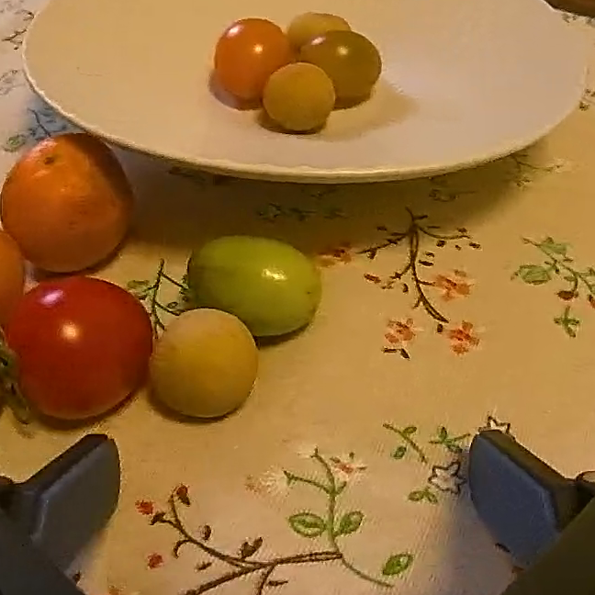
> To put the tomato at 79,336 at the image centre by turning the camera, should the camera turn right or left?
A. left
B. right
A.
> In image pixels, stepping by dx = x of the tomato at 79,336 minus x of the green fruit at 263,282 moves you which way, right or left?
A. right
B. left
B.
